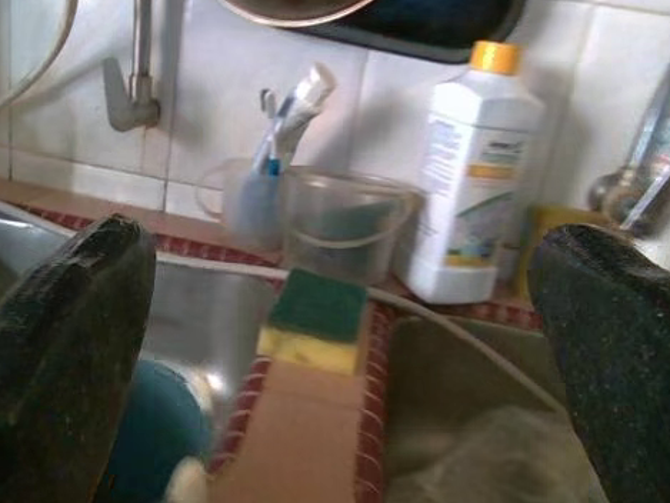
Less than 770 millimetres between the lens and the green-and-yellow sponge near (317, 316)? yep
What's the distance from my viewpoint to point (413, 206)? 519 millimetres
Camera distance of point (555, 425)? 526 millimetres
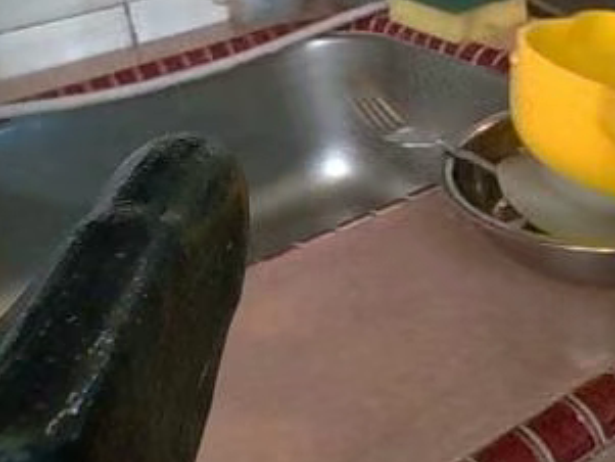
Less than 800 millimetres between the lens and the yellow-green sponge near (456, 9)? yep
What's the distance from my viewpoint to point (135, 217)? 81 millimetres
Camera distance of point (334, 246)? 367 millimetres
